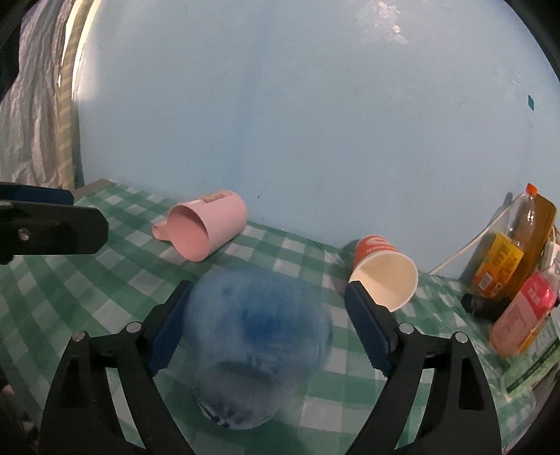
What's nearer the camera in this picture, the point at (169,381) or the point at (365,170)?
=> the point at (169,381)
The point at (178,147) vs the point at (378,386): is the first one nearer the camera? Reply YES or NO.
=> NO
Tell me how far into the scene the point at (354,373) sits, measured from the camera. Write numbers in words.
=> sixteen centimetres
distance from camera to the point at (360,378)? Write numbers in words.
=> sixteen centimetres
